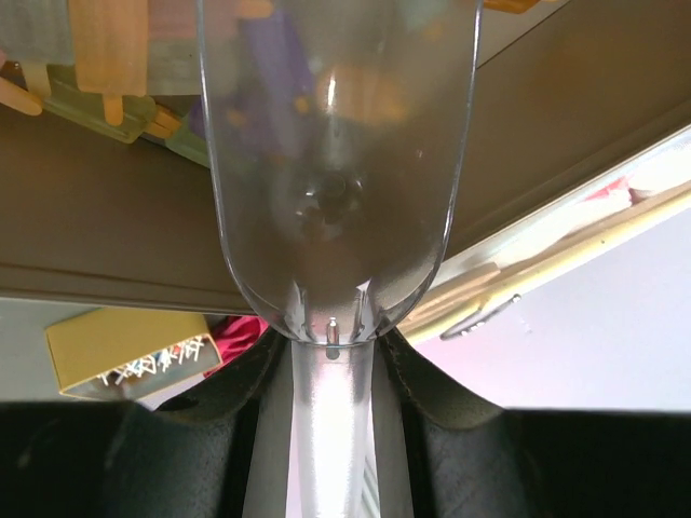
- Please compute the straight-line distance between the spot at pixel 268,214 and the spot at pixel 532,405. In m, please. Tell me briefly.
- Roughly 0.493 m.
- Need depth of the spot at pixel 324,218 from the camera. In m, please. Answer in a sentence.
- Its depth is about 0.121 m.
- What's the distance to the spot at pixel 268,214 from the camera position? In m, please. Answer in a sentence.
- The camera is 0.118 m from the spot at pixel 268,214.
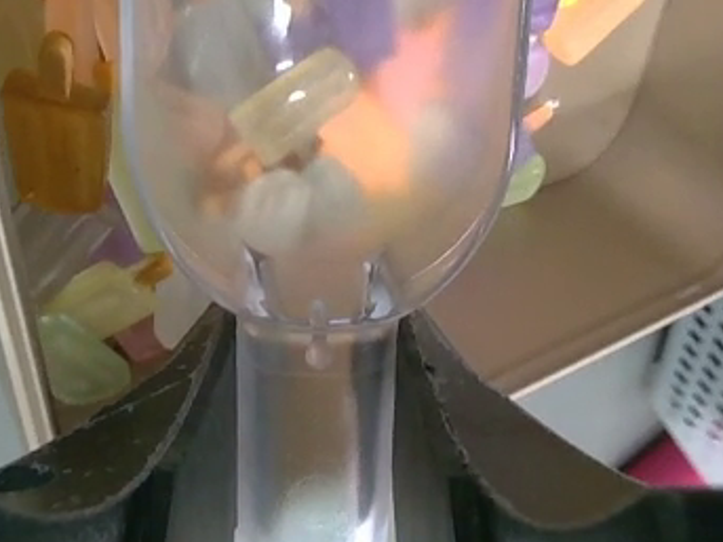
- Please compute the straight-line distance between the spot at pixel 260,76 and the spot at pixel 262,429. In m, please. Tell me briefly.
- Roughly 0.054 m.
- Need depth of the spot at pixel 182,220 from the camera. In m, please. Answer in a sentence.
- Its depth is about 0.127 m.
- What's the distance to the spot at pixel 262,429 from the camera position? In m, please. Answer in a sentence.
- The camera is 0.126 m from the spot at pixel 262,429.
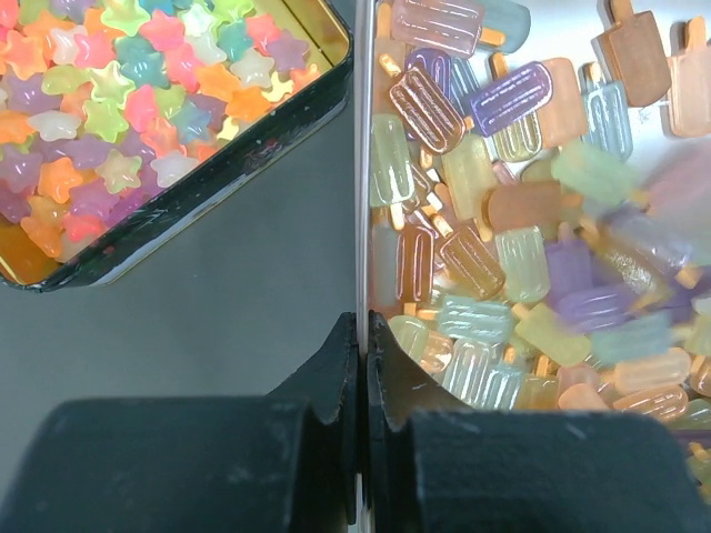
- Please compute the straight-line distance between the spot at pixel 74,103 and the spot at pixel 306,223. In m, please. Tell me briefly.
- Roughly 0.123 m.
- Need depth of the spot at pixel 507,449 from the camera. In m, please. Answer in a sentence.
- Its depth is about 0.031 m.
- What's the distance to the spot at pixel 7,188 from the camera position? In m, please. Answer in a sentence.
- The camera is 0.198 m from the spot at pixel 7,188.
